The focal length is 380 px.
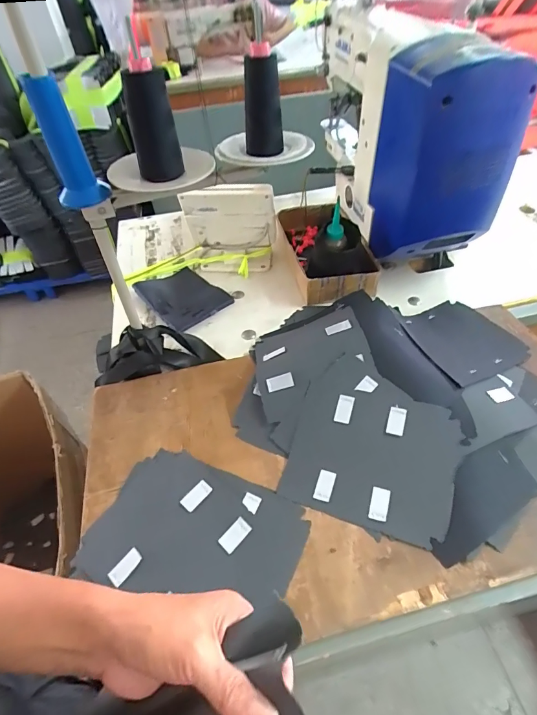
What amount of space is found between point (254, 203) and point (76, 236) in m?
1.807

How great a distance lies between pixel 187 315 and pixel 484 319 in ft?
1.791

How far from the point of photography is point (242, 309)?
74.9 cm

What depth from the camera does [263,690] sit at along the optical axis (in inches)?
8.18

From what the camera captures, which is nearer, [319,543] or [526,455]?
[319,543]

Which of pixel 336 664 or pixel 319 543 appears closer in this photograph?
pixel 319 543

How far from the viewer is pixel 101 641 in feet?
0.736

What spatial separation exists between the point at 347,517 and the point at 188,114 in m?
2.072

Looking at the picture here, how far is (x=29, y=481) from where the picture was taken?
101.9cm

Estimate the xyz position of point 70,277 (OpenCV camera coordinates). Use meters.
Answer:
(-1.224, -0.495, 2.381)

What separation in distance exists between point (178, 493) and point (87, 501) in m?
0.130

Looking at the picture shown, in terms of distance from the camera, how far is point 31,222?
2.271 meters

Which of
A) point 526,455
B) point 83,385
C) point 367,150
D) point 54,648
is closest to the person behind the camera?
point 54,648

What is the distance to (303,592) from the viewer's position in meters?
0.417

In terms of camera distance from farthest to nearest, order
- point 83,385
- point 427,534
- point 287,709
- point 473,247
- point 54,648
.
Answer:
point 83,385 → point 473,247 → point 427,534 → point 54,648 → point 287,709

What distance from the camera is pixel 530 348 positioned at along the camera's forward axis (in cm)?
63.8

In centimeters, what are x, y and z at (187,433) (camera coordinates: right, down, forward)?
(-11.7, 11.1, 55.9)

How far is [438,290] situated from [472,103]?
1.070 ft

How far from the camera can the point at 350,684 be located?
37.51 inches

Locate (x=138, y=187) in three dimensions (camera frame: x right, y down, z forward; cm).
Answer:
(-15.0, -19.7, 44.3)

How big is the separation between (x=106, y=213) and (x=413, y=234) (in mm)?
481

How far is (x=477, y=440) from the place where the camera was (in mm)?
486

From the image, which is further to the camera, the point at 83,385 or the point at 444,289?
the point at 83,385
